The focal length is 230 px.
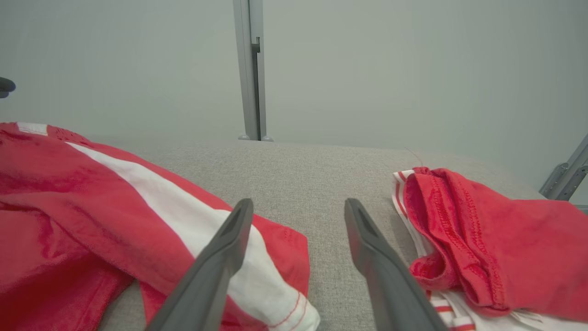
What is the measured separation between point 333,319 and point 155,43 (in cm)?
74.3

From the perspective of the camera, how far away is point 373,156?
337mm

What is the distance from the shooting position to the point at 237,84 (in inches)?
24.96

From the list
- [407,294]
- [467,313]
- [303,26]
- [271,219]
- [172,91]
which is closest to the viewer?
[407,294]

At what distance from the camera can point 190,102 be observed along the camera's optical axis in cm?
66.6

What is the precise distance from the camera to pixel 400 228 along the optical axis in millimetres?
199

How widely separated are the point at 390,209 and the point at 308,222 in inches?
3.29

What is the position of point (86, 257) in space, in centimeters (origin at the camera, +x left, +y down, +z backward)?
(11.4, 4.0, -12.1)

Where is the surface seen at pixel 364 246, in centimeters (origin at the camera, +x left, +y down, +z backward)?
(-2.4, 2.2, -7.9)

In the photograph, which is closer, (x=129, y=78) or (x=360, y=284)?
(x=360, y=284)

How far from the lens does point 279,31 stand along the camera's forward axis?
1.826 feet

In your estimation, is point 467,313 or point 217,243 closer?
point 217,243

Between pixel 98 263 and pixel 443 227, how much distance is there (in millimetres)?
229

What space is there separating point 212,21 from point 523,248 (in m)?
0.702

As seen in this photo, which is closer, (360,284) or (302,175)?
(360,284)

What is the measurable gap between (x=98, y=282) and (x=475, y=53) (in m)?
0.810

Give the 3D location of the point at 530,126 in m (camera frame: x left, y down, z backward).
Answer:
(-0.702, -0.171, -0.640)

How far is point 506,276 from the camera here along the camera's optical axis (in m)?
0.132

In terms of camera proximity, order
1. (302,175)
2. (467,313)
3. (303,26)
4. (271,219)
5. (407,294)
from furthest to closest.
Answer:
(303,26), (302,175), (271,219), (467,313), (407,294)

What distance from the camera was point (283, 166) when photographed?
0.294 meters

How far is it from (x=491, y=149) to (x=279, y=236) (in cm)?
83.2

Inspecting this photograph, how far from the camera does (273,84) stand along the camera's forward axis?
627mm

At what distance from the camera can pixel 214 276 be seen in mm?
66
